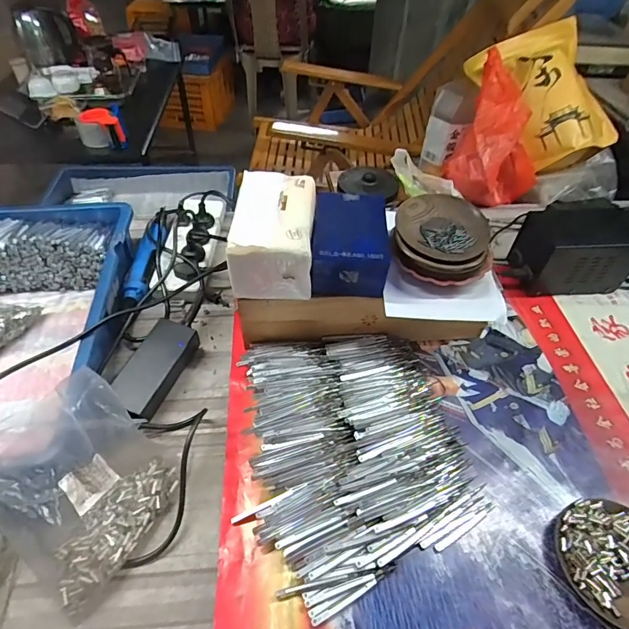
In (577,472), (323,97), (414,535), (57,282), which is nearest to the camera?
(414,535)

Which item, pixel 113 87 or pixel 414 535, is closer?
pixel 414 535

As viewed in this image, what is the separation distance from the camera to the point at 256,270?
0.48 metres

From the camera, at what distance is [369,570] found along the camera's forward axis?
0.41m

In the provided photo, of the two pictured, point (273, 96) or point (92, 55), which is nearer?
point (92, 55)

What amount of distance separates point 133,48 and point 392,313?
1.57 meters

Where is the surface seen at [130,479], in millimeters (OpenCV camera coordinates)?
(-198, 177, 461)

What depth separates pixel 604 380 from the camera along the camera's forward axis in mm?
579

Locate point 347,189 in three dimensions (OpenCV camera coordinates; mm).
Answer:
(77, -294, 1008)

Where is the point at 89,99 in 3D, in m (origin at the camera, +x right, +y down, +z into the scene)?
(-0.670, -0.642, 1.276)

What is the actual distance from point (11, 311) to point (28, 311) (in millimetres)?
20

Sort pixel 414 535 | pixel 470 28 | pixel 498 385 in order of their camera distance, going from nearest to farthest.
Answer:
pixel 414 535 < pixel 498 385 < pixel 470 28

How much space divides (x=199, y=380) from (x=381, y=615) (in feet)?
1.07

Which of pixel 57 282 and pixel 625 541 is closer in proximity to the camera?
pixel 625 541

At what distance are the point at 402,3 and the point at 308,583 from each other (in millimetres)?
1659

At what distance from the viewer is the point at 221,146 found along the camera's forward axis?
2221mm

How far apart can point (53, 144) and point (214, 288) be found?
2.863ft

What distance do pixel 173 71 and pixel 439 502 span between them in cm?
167.3

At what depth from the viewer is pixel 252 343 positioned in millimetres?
571

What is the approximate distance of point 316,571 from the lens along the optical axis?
1.326 ft

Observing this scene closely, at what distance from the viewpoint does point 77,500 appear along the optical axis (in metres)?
0.40

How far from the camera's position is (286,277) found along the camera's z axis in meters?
0.49

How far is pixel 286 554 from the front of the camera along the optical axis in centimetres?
41.1
